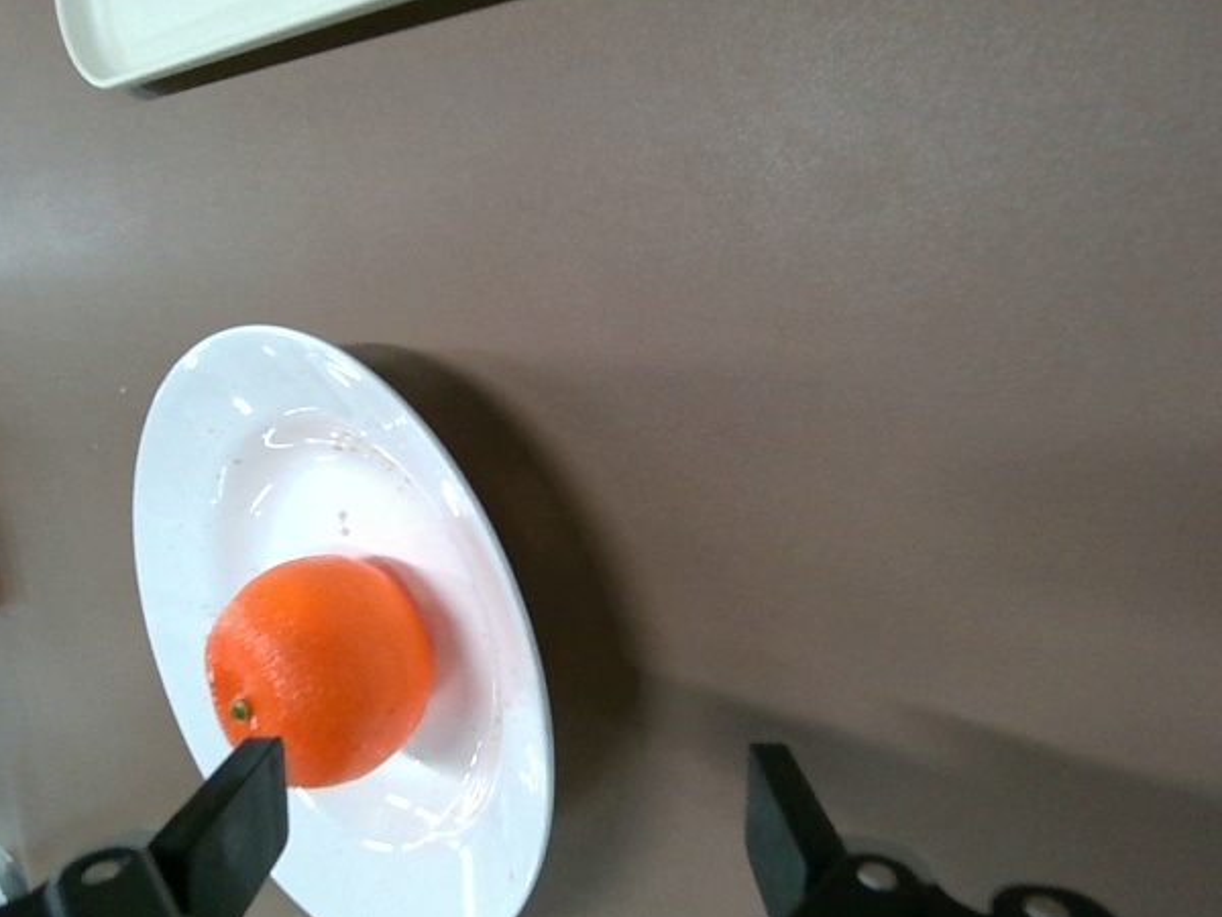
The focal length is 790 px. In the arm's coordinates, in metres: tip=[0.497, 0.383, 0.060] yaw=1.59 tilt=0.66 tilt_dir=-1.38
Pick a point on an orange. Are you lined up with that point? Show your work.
Orange: pixel (318, 659)
Spot straight below the gripper: (682, 647)
Gap right in the image ≈ -0.091 m
Gap up in the image ≈ -0.008 m
Image right, in the arm's axes = (cos(yaw), sin(yaw)) = (cos(1.59), sin(1.59)) = (-0.019, 1.000)
Image up, in the arm's axes = (-sin(yaw), cos(yaw)) = (-1.000, -0.019)
Move = gap right * image right + gap up * image up = -0.091 * (-0.019, 1.000) + (-0.008) * (-1.000, -0.019) = (0.010, -0.091) m
New position = tip + move = (0.497, 0.383) + (0.010, -0.091) = (0.507, 0.292) m
Length of the move = sqrt(0.010^2 + (-0.091)^2) = 0.092 m
Lined up (within 0.02 m)? 0.092 >= 0.02, so no
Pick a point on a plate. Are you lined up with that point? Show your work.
Plate: pixel (278, 455)
Spot straight below the gripper: (682, 647)
Gap right in the image ≈ -0.161 m
Gap up in the image ≈ 0.039 m
Image right, in the arm's axes = (cos(yaw), sin(yaw)) = (cos(1.59), sin(1.59)) = (-0.019, 1.000)
Image up, in the arm's axes = (-sin(yaw), cos(yaw)) = (-1.000, -0.019)
Move = gap right * image right + gap up * image up = -0.161 * (-0.019, 1.000) + 0.039 * (-1.000, -0.019) = (-0.036, -0.162) m
New position = tip + move = (0.497, 0.383) + (-0.036, -0.162) = (0.461, 0.221) m
Length of the move = sqrt((-0.036)^2 + (-0.162)^2) = 0.166 m
Lined up (within 0.02 m)? 0.166 >= 0.02, so no
